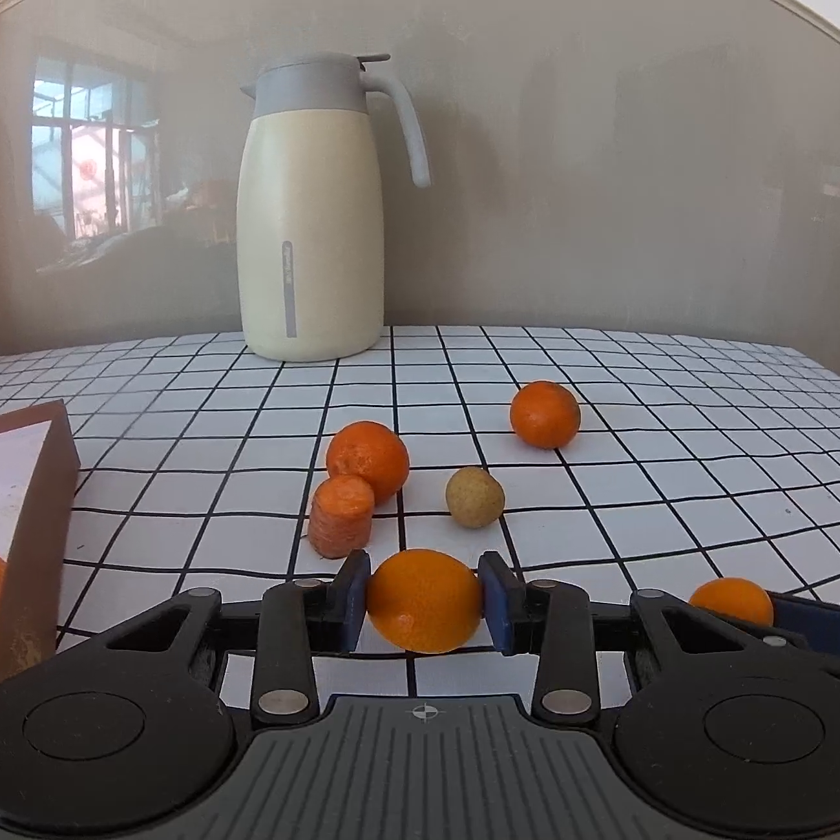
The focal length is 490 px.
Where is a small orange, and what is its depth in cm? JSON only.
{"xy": [424, 596], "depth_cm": 12.6}
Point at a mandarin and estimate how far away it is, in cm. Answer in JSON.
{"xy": [366, 450], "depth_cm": 21.2}
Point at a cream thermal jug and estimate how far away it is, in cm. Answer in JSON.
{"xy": [309, 214], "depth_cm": 33.6}
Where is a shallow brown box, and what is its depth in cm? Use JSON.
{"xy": [39, 602], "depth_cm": 13.1}
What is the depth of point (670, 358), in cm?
44.4
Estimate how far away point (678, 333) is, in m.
0.54
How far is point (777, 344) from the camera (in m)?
0.56
